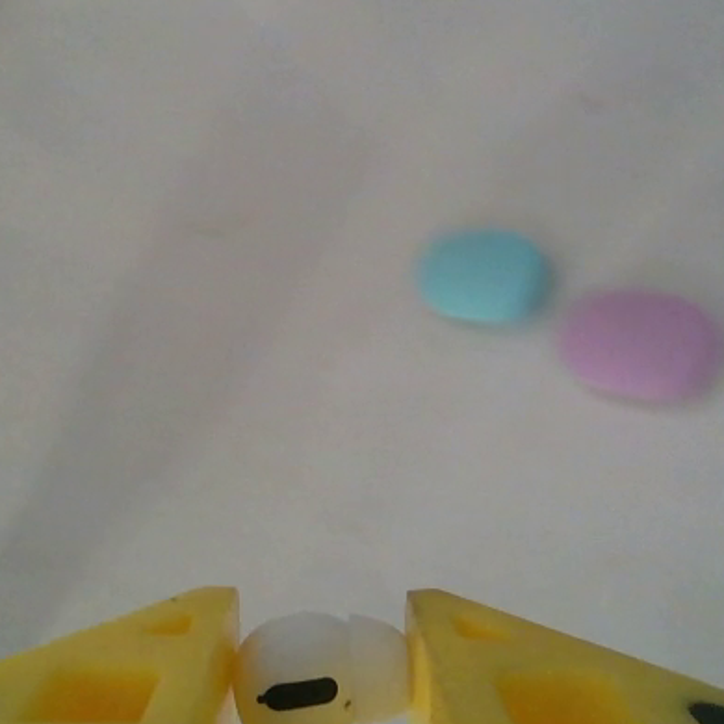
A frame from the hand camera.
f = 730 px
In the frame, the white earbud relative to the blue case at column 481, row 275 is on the left.
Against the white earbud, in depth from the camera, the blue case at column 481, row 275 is farther.
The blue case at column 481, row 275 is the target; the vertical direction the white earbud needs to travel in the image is up.
